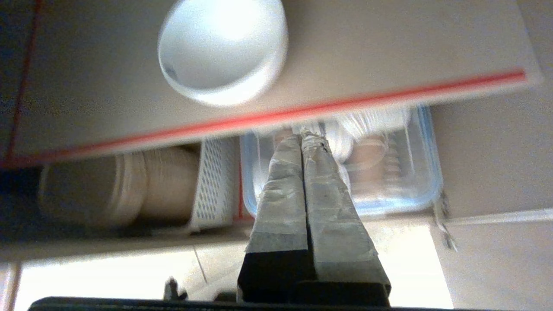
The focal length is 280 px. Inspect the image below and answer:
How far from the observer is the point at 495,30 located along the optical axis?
9.17 inches

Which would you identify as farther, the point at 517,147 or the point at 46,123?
the point at 46,123

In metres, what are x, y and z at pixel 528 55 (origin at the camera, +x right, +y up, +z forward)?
(0.198, 0.080, 0.217)

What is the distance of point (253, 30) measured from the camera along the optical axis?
10.73 inches

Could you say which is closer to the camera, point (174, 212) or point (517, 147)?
point (517, 147)

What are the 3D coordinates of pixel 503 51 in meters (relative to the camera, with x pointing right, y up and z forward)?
(0.187, 0.087, 0.227)

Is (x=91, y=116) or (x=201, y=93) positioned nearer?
(x=201, y=93)

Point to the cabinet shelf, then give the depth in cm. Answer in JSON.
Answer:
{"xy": [303, 113], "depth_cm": 26.5}

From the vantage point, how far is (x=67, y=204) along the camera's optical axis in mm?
419

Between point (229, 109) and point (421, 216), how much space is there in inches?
18.36

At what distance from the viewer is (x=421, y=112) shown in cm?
42.3

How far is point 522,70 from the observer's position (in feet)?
0.718

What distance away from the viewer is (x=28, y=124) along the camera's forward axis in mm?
372

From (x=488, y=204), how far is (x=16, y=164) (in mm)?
589

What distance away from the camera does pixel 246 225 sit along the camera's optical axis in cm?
69.7

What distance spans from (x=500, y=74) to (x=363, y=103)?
4.29 inches

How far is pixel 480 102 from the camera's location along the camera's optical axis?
11.74 inches

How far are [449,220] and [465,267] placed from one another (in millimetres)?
74
